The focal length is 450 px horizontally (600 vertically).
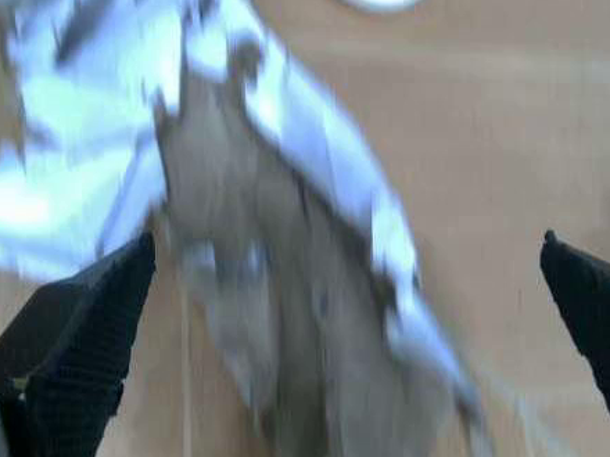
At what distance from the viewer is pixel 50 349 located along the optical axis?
0.236 ft

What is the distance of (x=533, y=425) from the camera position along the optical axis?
19.5cm

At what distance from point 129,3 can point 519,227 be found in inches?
7.65

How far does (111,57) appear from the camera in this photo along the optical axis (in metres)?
0.163

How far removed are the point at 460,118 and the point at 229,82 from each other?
0.408 feet

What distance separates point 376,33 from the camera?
0.236 metres

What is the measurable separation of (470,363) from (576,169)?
4.29 inches

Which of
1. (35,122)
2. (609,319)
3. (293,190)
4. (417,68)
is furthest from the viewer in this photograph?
(417,68)

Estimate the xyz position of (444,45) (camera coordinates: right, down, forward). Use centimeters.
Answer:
(7.6, -7.5, 24.5)

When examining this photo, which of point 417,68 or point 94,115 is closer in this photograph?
point 94,115

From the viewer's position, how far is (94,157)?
0.157 meters

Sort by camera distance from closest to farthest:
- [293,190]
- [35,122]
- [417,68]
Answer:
[35,122]
[293,190]
[417,68]

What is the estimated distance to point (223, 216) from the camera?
0.188 metres

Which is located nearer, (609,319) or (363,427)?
(609,319)

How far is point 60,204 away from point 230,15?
82 mm

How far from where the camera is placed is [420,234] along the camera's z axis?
0.686 feet

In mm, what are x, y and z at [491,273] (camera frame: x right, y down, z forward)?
(88, 16, 212)

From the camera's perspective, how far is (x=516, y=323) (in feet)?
0.679

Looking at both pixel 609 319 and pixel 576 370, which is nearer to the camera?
pixel 609 319

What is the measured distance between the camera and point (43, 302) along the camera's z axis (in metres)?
0.083

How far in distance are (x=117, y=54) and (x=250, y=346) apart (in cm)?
9.6

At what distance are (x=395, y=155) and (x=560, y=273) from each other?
11.4 cm

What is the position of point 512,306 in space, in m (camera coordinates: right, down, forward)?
(0.097, 0.027, 0.209)
